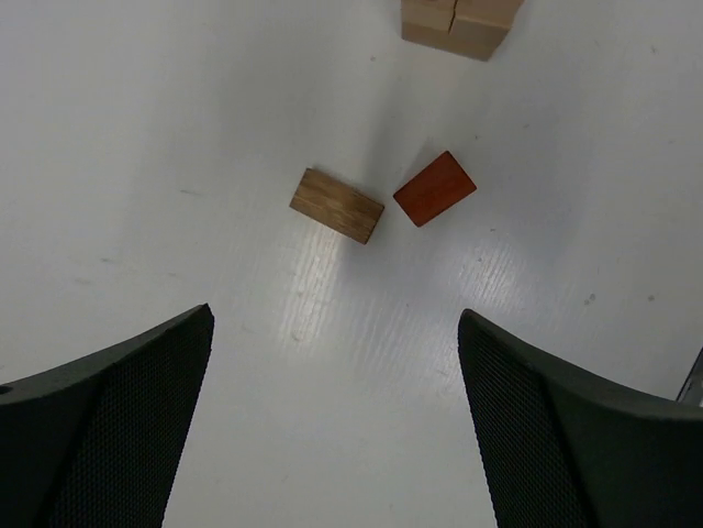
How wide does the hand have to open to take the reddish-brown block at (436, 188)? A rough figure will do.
0.03 metres
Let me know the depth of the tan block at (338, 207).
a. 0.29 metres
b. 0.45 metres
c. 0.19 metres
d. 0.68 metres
a.
